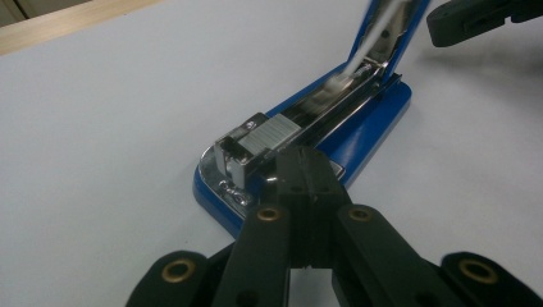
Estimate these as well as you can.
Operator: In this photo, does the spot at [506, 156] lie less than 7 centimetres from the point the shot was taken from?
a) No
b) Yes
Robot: a)
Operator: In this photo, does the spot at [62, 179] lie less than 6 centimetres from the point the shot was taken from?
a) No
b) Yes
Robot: a)
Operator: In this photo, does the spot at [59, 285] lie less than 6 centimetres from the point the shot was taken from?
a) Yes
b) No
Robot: b)
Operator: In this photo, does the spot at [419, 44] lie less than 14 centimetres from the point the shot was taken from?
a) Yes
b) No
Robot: b)
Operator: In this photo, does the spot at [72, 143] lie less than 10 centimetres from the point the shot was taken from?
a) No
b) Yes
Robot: a)
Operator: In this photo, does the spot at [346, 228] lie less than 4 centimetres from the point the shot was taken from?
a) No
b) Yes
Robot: a)
